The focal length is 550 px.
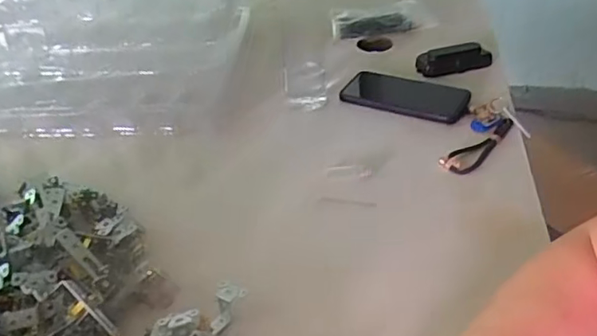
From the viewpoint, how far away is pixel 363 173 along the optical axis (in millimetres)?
637

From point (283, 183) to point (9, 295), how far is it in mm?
313

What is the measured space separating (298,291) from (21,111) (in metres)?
0.462

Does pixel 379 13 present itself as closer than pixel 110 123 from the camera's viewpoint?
No

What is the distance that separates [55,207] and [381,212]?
1.084 feet

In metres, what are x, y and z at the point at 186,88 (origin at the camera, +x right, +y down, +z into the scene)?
(-0.152, -0.108, 0.750)

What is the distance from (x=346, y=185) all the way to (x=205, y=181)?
170 millimetres

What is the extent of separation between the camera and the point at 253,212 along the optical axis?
0.631m

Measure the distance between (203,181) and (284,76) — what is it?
0.689 ft

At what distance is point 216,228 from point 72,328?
8.35 inches

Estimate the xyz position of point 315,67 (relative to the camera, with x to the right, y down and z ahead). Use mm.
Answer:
(24, -143, 780)

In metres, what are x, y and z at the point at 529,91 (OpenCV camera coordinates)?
(1.001, -0.333, 2.369)

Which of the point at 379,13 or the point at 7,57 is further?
the point at 379,13

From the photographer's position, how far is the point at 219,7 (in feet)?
2.196

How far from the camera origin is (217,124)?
2.349ft

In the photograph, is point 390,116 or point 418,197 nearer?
point 418,197

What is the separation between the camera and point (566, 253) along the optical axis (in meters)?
0.418

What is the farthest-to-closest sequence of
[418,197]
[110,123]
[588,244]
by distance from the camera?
[110,123], [418,197], [588,244]

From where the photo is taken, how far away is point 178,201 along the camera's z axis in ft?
2.116

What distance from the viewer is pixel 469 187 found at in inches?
24.08

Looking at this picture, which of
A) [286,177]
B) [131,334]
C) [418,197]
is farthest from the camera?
[286,177]

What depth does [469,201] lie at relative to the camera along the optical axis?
601mm

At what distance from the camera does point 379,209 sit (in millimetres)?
590
